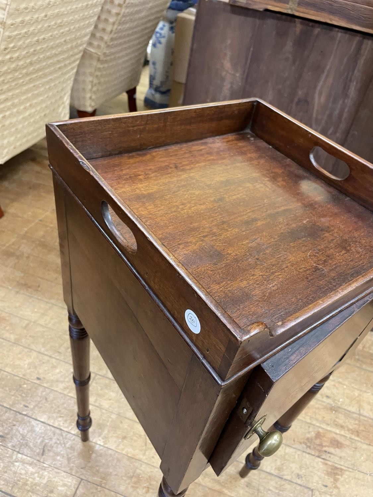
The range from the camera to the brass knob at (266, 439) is 69 centimetres.
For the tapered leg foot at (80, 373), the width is 3 centimetres.
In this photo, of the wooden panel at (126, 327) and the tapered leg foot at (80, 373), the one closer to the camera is the wooden panel.
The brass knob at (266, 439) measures 3 centimetres across.
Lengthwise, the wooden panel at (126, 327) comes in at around 38 centimetres.
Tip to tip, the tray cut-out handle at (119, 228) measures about 8 centimetres.
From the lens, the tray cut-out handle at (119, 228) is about 76 centimetres away.
